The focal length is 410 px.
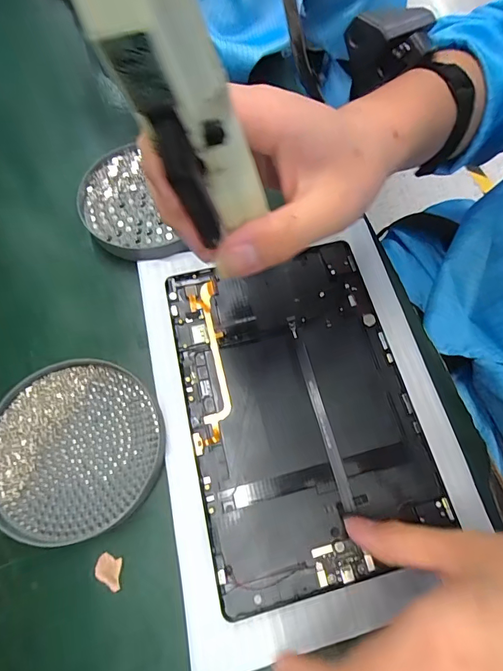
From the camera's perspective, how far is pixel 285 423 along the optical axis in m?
0.295

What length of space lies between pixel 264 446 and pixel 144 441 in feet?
0.268

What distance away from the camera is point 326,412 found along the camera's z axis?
0.297 meters

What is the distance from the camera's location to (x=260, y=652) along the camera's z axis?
0.240m

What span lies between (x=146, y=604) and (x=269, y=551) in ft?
0.260

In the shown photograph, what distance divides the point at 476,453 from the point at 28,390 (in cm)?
31.5

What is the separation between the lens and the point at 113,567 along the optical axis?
269 mm

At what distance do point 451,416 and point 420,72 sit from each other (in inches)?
9.53

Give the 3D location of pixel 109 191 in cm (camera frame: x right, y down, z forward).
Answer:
(-12.2, -12.6, 36.2)

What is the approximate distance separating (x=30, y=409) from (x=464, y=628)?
27.8 centimetres

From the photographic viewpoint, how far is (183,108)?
0.122 m

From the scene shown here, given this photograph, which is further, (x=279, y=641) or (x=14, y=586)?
(x=14, y=586)

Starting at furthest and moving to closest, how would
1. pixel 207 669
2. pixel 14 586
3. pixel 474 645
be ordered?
pixel 14 586 → pixel 207 669 → pixel 474 645

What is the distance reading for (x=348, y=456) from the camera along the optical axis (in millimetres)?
285

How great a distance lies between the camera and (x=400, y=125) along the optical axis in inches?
8.93

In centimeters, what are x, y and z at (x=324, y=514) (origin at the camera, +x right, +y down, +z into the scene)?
(4.9, 11.5, 27.2)

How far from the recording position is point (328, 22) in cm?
53.7

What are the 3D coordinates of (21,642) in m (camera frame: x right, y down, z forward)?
(-0.132, 0.176, 0.256)

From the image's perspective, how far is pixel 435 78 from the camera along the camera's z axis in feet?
0.847

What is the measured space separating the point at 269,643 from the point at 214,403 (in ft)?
0.469

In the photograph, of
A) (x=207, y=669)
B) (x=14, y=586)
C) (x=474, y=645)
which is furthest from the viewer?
(x=14, y=586)

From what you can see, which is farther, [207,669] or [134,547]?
[134,547]
